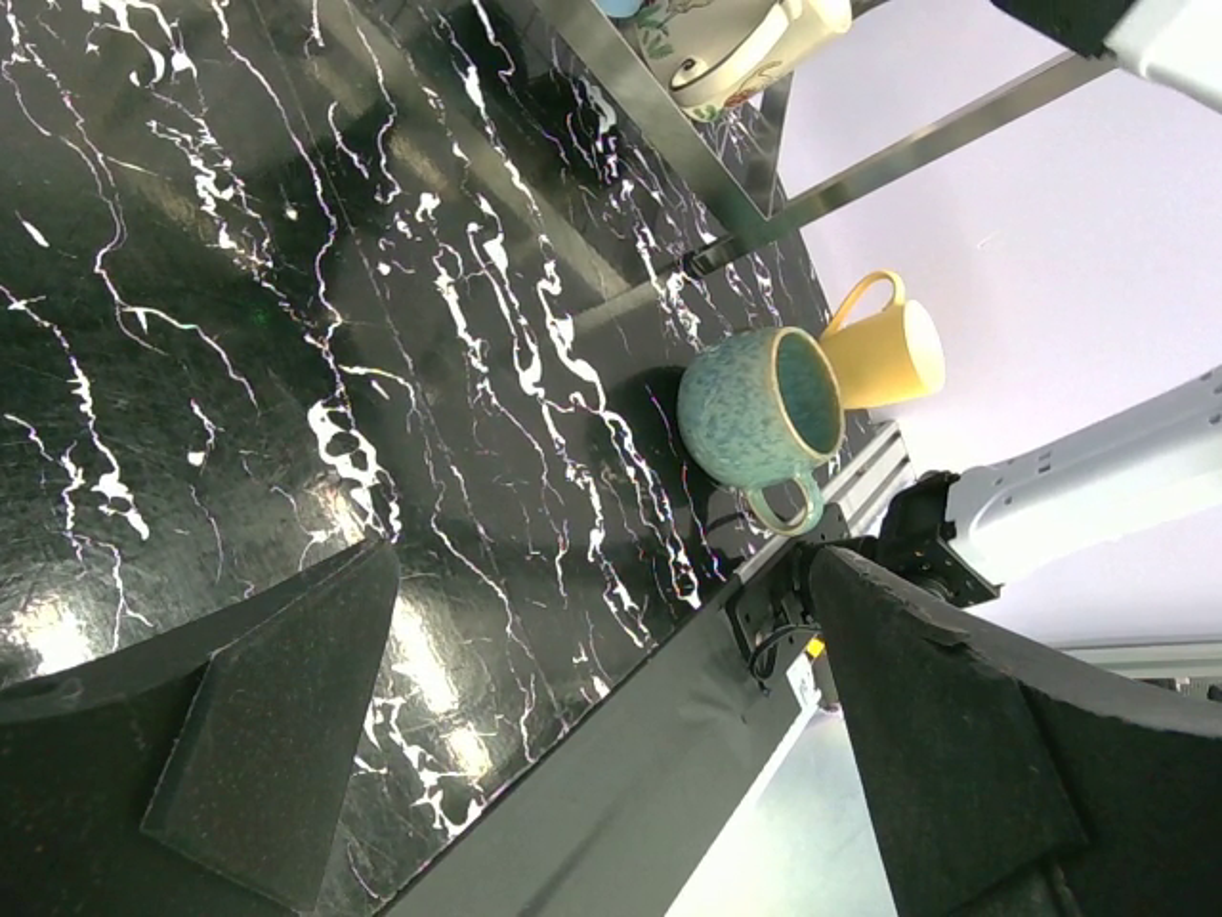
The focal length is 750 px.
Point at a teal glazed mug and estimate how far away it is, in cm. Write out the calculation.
Pixel: (760, 415)
Endpoints: (725, 340), (817, 523)
Size in the image = √((817 − 725)² + (523 − 340)²) = 205 px
Physical size ≈ 13.7 cm
Depth = focal length × physical size / size in the image = 750 × 13.7 / 205 = 50.1 cm
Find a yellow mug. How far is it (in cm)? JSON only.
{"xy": [884, 358], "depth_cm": 62.3}
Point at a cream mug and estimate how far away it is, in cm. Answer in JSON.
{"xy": [715, 52], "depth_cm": 47.9}
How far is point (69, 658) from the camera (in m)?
0.246
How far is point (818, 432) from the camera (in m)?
0.526
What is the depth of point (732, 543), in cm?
54.2
